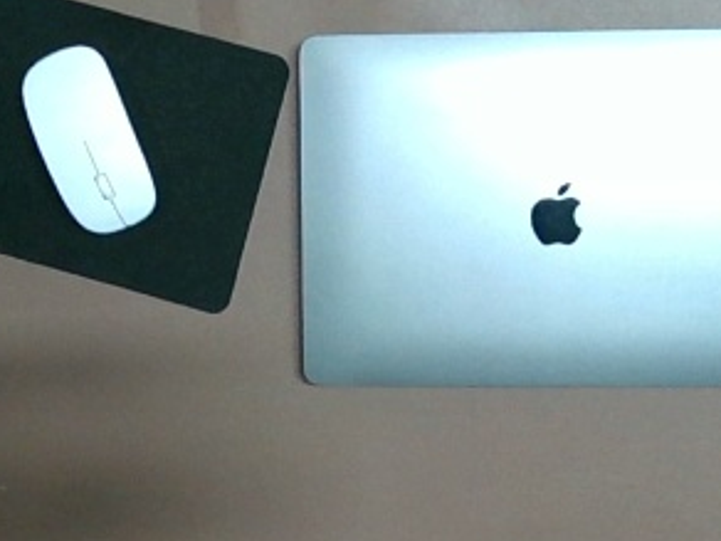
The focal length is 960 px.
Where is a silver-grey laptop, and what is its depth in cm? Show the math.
Pixel: (539, 208)
Edges: (561, 33), (565, 384)
Size in the image = √((565 − 561)² + (384 − 33)²) = 351 px
True size ≈ 20.9 cm
Distance from the camera = focal length × true size ÷ size in the image = 960 × 20.9 ÷ 351 = 57.2 cm
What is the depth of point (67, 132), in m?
0.57
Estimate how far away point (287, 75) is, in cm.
57.6
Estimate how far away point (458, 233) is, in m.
0.58
